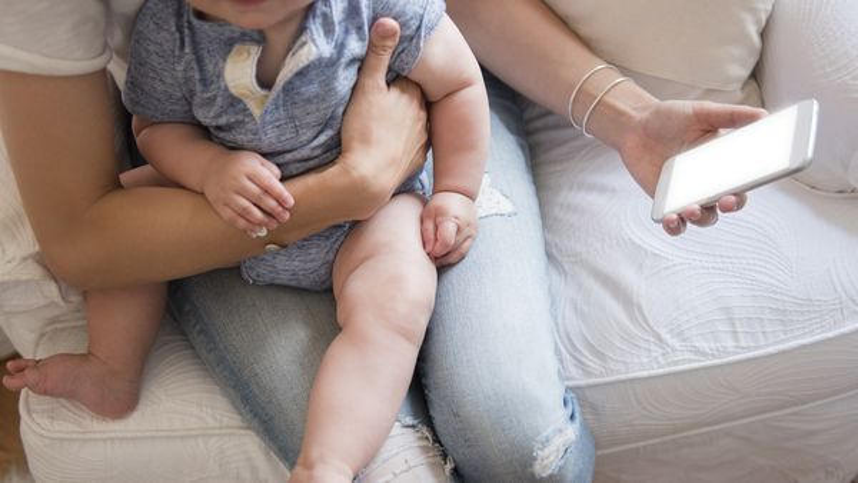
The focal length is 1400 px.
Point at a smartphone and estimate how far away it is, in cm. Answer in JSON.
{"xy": [738, 160], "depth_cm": 98.4}
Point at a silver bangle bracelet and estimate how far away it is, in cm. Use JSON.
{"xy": [578, 89], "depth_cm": 115.5}
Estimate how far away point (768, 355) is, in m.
1.083
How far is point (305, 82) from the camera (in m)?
0.997
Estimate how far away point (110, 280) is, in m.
1.028
